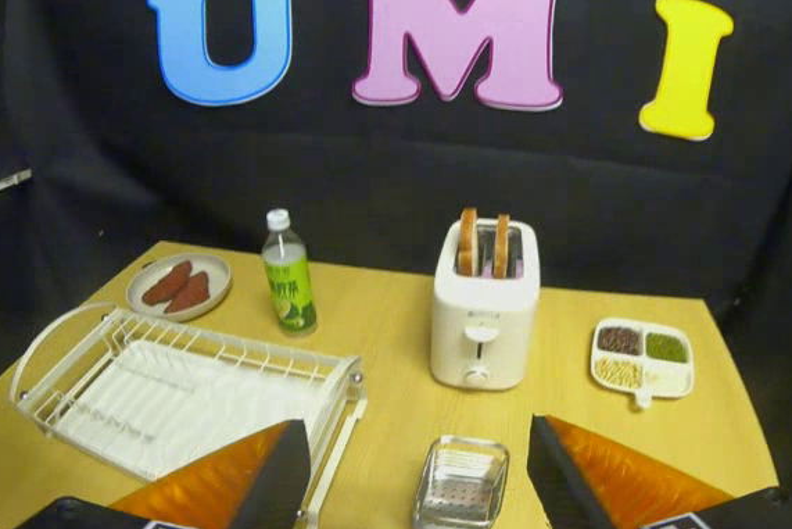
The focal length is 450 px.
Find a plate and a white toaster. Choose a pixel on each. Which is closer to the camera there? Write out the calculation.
Plate: at (205, 263), depth ≈ 78.6 cm
White toaster: at (483, 307), depth ≈ 48.5 cm
Comparison: 48.5 < 78.6
Answer: white toaster
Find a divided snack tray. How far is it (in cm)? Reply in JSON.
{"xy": [642, 356], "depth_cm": 57.8}
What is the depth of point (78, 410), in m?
0.452
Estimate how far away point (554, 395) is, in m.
0.544
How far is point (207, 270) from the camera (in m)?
0.773
